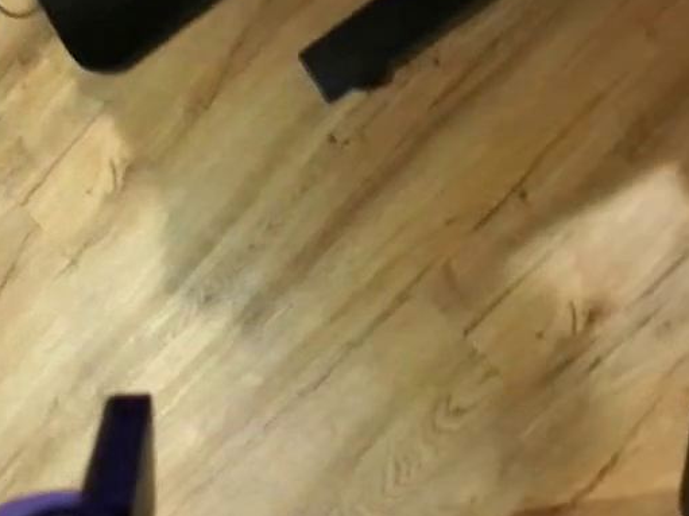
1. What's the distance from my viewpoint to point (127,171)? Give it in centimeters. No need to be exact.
129 cm
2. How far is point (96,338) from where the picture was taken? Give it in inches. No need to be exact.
51 in
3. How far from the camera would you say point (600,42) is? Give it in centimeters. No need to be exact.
117 cm
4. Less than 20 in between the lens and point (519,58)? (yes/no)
No
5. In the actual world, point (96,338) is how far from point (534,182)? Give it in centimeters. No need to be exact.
59 cm
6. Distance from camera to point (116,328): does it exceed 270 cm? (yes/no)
No
